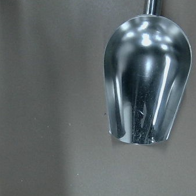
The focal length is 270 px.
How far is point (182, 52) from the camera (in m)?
0.293
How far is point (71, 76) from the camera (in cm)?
33.2
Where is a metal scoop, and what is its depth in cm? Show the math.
Position in the image: (147, 80)
Edges: (104, 65), (191, 65)
Apparent size = 191 - 104 = 87 px
True size ≈ 9.6 cm
Depth = focal length · true size / apparent size = 270 · 9.6 / 87 = 29.8 cm
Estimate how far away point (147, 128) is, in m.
0.318
